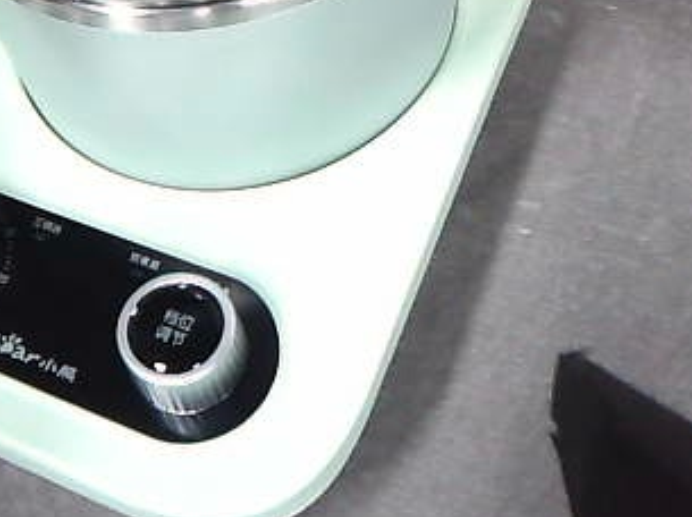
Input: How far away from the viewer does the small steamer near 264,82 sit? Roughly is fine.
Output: Approximately 11 inches.
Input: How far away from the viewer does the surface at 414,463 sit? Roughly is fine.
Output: Approximately 13 inches.
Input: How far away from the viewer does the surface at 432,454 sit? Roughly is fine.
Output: Approximately 13 inches.
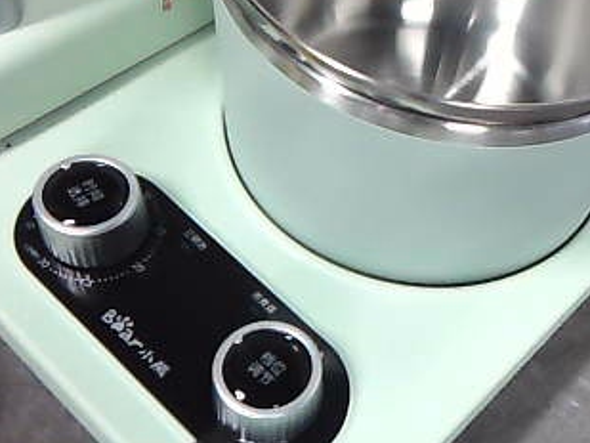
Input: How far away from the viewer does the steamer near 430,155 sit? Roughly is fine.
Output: Approximately 9 inches.
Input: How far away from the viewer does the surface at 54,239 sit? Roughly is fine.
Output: Approximately 11 inches.
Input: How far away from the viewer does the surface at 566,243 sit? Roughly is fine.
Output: Approximately 12 inches.
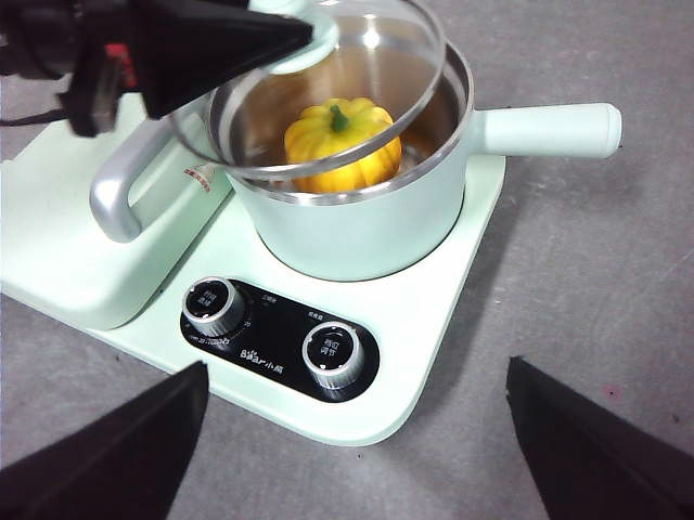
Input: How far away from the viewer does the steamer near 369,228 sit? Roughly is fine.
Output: Approximately 11 inches.
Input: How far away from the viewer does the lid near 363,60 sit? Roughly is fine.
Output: Approximately 13 inches.
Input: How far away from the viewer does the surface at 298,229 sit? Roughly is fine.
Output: Approximately 11 inches.
